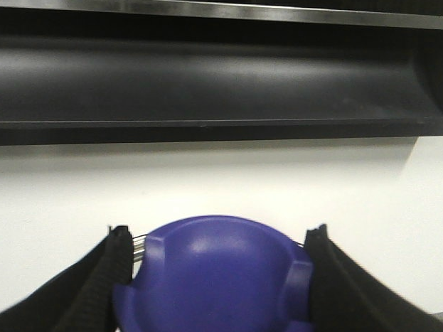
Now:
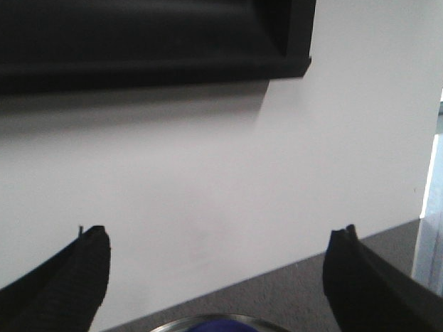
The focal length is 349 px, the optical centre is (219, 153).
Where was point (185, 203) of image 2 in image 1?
hidden
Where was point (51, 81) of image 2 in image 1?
[245, 130]
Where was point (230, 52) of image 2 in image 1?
[391, 108]
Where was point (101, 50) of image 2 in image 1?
[282, 105]
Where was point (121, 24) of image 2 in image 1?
[299, 83]
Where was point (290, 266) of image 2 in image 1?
hidden
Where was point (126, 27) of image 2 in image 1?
[303, 86]
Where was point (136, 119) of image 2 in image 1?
[292, 160]
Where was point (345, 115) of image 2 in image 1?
out of view
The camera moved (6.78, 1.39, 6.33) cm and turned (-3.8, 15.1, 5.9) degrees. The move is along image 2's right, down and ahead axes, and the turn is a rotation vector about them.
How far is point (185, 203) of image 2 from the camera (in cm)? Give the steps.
In image 1: hidden, so can't triangulate
Depth by eye ≈ 45.1 cm
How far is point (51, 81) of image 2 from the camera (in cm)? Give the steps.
In image 1: (245, 130)
Lens distortion: small
Without the rotation = (245, 130) rotated by (3.8, -15.1, -5.9) degrees = (148, 108)
Disparity in x = 148 − 51 = 97 px
Pixels from centre = 148 − 219 = -71 px
Depth = (focal length × move right − pixels from centre × move ahead) / disparity = (349 × 6.78 − (-71) × 6.33) / 97 = (2366.22 − (-449.43)) / 97 = 2815.65 / 97 = 29.0 cm
